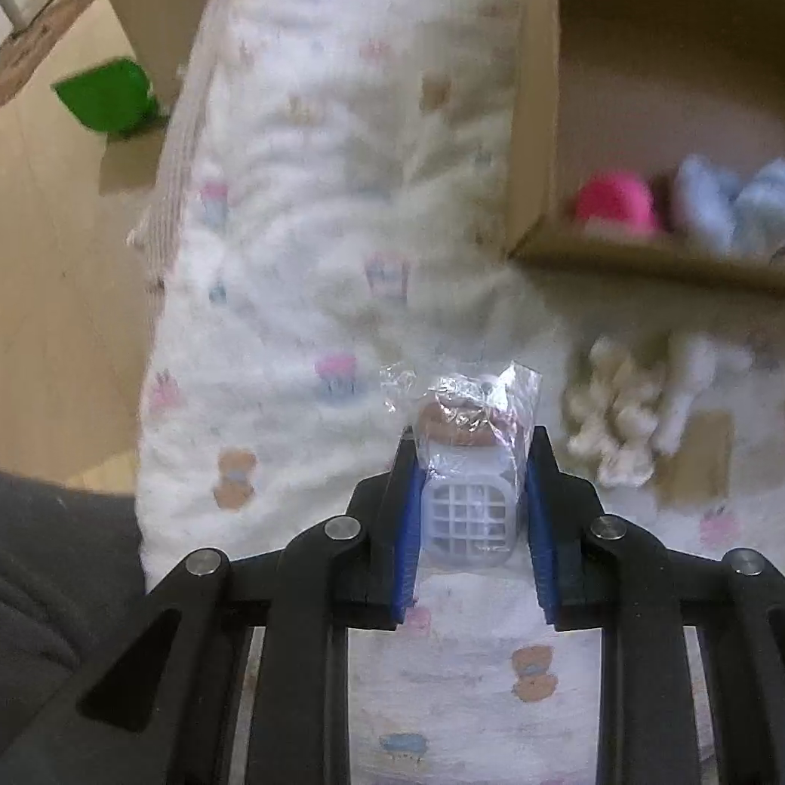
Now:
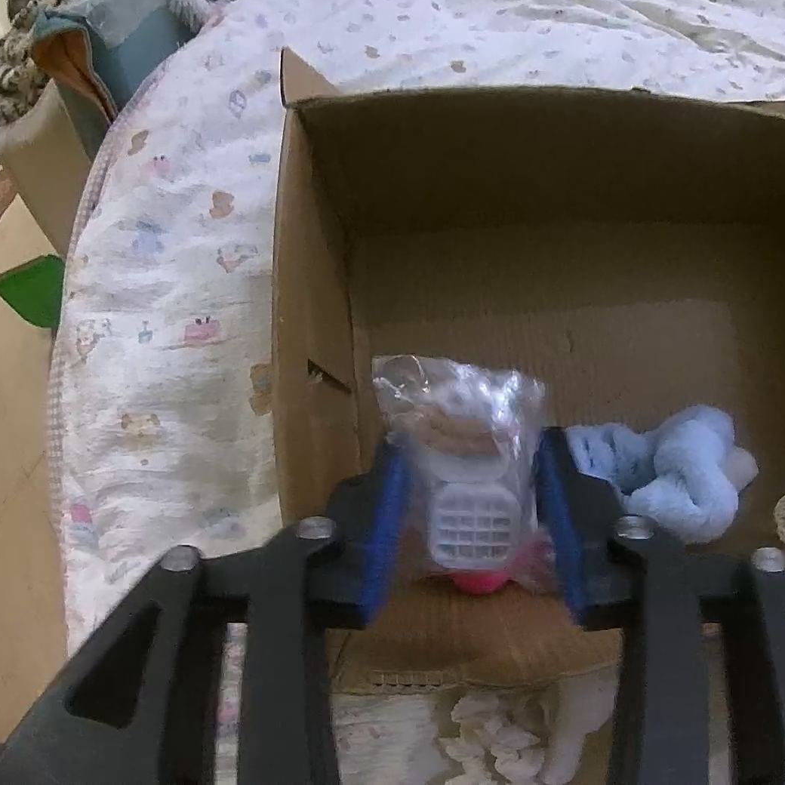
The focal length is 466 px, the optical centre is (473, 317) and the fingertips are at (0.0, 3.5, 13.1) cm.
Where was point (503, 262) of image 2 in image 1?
[643, 48]
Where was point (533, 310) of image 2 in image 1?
[663, 86]
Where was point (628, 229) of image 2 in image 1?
[731, 54]
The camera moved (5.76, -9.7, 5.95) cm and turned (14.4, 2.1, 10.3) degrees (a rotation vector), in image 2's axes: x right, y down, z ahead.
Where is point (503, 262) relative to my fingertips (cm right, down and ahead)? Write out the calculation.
Same point in image 1: (643, 48)
Lens distortion: too large to triangulate
Estimated depth ≈ 23.5 cm
Right of the camera = (x - centre x) * depth / focal length = (503 - 473) * 23.5 / 466 = 1.5 cm
Down from the camera = (y - centre y) * depth / focal length = (262 - 317) * 23.5 / 466 = -2.8 cm
Offset = (right, down, depth) - fingertips = (1.5, -2.8, 23.5) - (0.0, 3.5, 13.1) = (1.5, -6.3, 10.4) cm
Would closing now pinch that exact spot? no
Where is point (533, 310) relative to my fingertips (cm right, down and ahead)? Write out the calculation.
Same point in image 1: (663, 86)
Lens distortion: too large to triangulate
Estimated depth ≈ 22.9 cm
Right of the camera = (x - centre x) * depth / focal length = (533 - 473) * 22.9 / 466 = 2.9 cm
Down from the camera = (y - centre y) * depth / focal length = (310 - 317) * 22.9 / 466 = -0.3 cm
Offset = (right, down, depth) - fingertips = (2.9, -0.3, 22.9) - (0.0, 3.5, 13.1) = (2.9, -3.8, 9.8) cm
Would closing now pinch that exact spot? no
